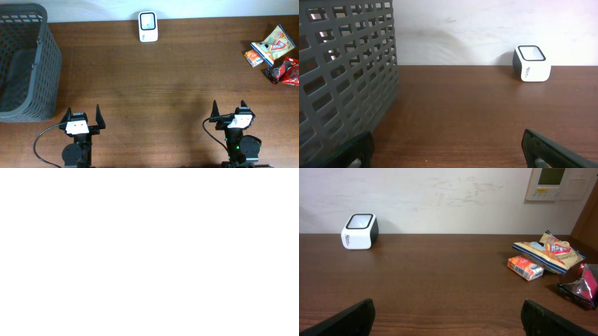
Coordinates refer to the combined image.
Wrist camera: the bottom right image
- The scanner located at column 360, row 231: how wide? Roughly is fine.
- ~5 inches
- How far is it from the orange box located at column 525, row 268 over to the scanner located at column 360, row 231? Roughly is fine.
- ~20 inches
